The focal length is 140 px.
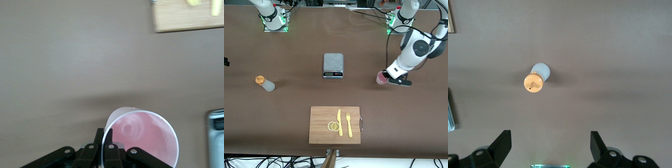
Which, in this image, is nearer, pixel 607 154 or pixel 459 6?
pixel 607 154

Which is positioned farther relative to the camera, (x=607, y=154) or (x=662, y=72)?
(x=662, y=72)

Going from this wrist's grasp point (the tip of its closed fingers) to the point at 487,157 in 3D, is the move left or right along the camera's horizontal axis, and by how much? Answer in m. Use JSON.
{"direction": "left", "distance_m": 0.045}

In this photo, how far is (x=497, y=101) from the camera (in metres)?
0.57

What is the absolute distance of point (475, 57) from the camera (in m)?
0.51

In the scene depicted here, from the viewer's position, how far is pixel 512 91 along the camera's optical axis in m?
0.56

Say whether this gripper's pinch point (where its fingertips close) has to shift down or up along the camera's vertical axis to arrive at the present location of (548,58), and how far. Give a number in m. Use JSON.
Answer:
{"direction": "up", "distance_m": 0.160}

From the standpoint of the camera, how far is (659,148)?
64.4 centimetres

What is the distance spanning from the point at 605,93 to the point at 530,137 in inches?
15.32

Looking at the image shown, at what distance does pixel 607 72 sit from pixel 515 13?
0.40 m

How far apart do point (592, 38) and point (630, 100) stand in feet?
1.00

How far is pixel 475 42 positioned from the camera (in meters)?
0.50

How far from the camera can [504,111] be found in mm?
584

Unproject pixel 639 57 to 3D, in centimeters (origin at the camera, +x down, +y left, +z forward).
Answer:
(-10.2, -30.1, 51.3)

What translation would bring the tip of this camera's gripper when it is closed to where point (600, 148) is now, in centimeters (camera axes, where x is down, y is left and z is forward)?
(-0.6, -4.5, -5.0)

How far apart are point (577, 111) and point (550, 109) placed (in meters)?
0.12

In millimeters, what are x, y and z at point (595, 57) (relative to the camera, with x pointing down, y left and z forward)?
(-104, -130, 513)

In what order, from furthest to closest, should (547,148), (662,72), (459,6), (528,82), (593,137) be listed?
(547,148), (662,72), (459,6), (528,82), (593,137)

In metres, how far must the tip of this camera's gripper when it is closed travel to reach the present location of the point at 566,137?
0.50

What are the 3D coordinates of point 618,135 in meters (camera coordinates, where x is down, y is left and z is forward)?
(0.238, -0.266, 0.623)

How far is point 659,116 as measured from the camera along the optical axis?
0.59m

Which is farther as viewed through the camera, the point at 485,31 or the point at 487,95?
the point at 487,95

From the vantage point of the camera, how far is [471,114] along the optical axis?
58.8cm

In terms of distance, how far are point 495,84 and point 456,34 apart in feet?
0.73

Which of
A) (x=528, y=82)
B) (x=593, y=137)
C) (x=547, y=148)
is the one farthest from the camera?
(x=547, y=148)

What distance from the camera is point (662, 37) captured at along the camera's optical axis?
1.610 ft

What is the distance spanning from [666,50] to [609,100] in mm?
281
